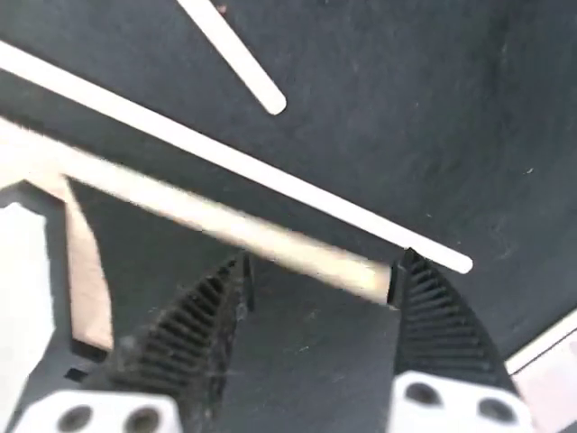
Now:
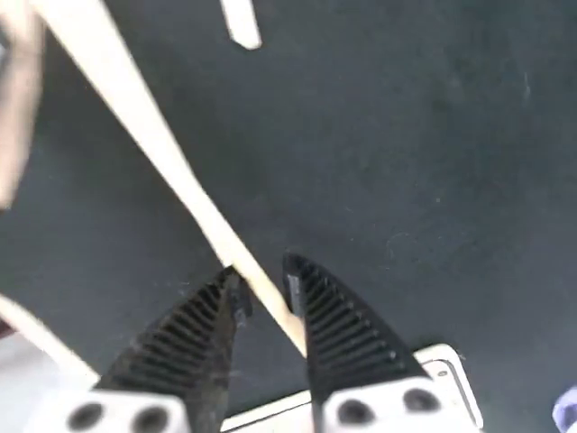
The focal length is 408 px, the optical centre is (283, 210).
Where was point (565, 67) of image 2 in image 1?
out of view
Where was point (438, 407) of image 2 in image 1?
on the gripper
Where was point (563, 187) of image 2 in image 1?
out of view
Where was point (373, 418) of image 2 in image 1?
on the gripper
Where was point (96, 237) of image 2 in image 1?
hidden
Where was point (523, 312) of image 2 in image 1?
out of view
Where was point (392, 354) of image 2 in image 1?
on the gripper
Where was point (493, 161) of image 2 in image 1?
out of view
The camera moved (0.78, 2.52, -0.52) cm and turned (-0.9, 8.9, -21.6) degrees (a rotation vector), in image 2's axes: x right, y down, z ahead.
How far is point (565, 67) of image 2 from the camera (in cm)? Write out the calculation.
In image 1: out of view, so can't triangulate
Depth by eye ≈ 14.4 cm
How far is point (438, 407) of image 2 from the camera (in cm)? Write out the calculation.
In image 1: it moves with the camera, so can't triangulate
Depth by eye ≈ 7.4 cm
